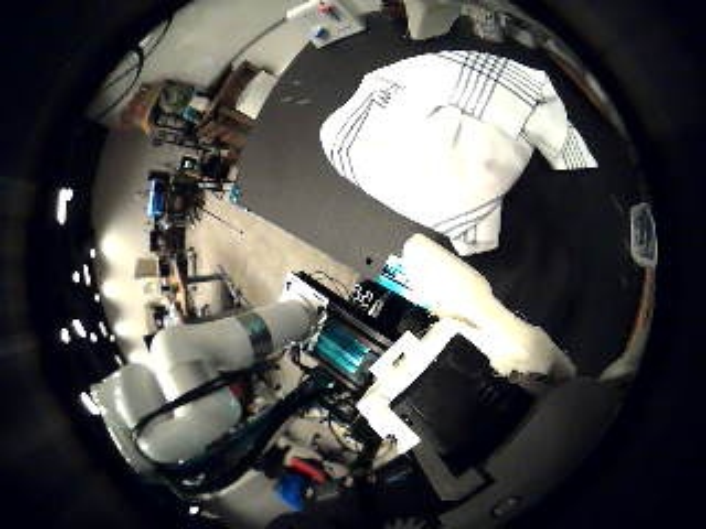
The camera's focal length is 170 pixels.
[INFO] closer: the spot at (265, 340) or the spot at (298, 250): the spot at (265, 340)
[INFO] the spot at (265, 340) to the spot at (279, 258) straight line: 1.31 m
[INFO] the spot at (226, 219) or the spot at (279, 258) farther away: the spot at (226, 219)
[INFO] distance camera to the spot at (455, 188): 0.17 m
